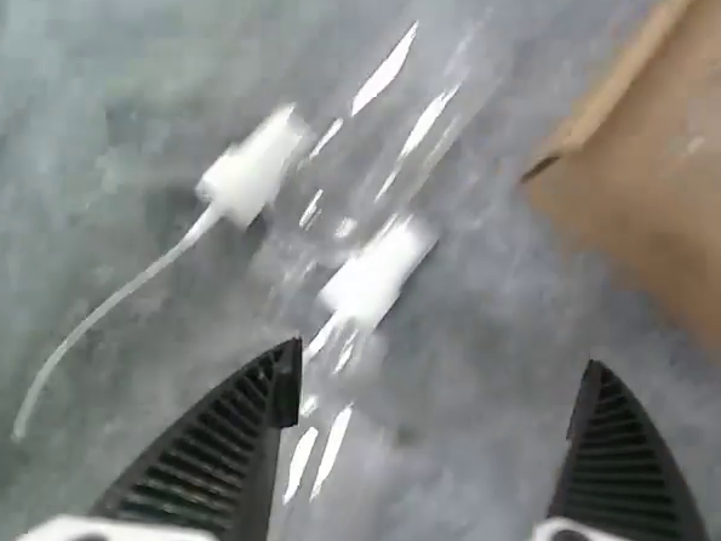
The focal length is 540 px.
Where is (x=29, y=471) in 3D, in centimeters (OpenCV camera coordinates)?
(-11.9, 7.2, 19.8)

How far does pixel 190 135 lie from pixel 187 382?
0.091 meters

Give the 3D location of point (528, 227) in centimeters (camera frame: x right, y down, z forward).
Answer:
(6.3, -1.6, 20.4)

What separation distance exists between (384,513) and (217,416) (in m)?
0.114

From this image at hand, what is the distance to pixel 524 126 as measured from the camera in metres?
0.206

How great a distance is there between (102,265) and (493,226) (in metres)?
0.144

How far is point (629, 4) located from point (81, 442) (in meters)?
0.265

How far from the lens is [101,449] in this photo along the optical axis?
19.7 centimetres

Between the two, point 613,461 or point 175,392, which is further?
point 175,392

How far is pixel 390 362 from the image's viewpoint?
0.200 meters

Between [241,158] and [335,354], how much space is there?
8.0 cm

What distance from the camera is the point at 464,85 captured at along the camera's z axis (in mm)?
207

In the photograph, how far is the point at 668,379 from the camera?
0.199m

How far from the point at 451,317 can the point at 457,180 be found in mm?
51

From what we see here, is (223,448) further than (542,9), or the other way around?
(542,9)

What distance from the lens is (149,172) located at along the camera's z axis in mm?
203

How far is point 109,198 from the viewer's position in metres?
0.202

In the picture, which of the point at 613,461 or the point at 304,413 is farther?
the point at 304,413

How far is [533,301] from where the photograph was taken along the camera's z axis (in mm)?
202

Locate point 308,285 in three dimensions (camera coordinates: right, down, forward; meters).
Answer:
(-0.019, 0.006, 0.201)

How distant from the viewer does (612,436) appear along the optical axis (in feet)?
0.322
